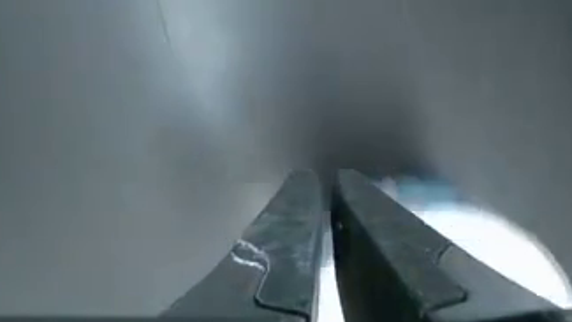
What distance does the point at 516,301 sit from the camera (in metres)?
0.063

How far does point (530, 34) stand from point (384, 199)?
0.594ft

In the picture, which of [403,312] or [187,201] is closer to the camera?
[403,312]

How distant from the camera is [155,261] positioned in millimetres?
256

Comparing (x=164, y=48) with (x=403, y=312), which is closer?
(x=403, y=312)

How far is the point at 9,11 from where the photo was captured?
0.245m

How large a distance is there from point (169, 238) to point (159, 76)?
0.231ft

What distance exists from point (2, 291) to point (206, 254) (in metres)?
0.094

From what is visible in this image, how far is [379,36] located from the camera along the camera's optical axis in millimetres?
241

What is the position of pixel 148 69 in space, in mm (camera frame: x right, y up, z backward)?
(-59, 40, -246)

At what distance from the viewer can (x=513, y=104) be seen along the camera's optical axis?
0.242m

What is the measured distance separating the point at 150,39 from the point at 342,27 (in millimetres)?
83

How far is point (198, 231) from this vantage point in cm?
25.4

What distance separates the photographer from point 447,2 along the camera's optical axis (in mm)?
238

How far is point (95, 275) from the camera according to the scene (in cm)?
25.8

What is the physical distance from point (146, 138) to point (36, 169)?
5.2 cm

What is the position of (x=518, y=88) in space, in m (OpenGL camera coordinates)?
(0.098, 0.031, -0.241)

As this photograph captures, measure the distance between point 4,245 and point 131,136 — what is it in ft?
0.248

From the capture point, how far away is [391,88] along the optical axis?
24.3 centimetres

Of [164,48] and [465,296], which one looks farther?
[164,48]

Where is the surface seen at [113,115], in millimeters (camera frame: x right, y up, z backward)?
(-75, 20, -249)
